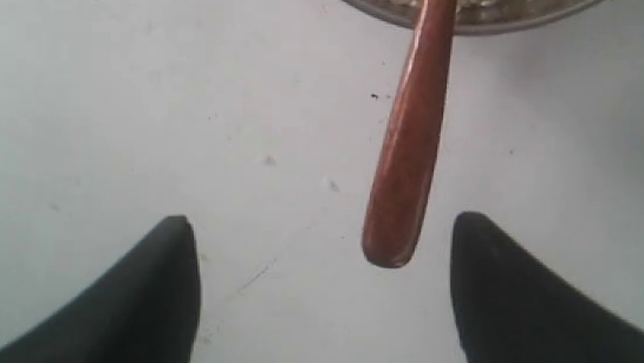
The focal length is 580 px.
To center on the spoon handle, the arm must translate right.
Only counting the approach direction, the spoon handle is forward of the fingertip plane by 38 mm.
In the eye-in-hand camera, the up/down gap between the gripper's aim and the spoon handle is 7 mm up.
